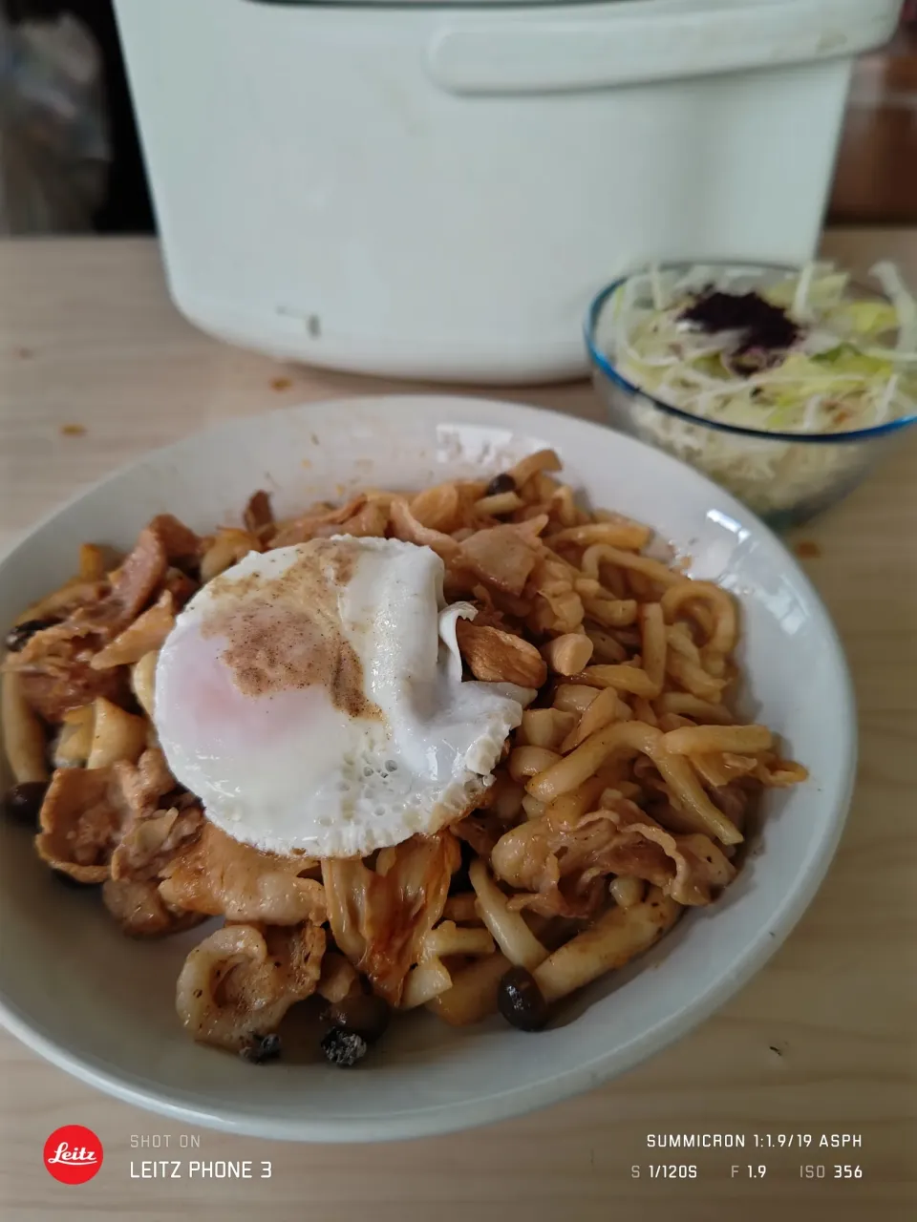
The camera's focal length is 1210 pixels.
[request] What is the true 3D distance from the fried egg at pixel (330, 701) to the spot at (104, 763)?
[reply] 7.3 centimeters
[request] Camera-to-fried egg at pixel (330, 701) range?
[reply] 32.2 centimeters
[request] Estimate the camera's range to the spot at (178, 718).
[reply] 32.8 centimeters
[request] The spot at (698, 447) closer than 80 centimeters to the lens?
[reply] yes
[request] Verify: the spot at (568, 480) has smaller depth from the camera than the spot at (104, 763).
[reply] no
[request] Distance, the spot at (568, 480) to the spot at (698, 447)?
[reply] 4.5 centimeters
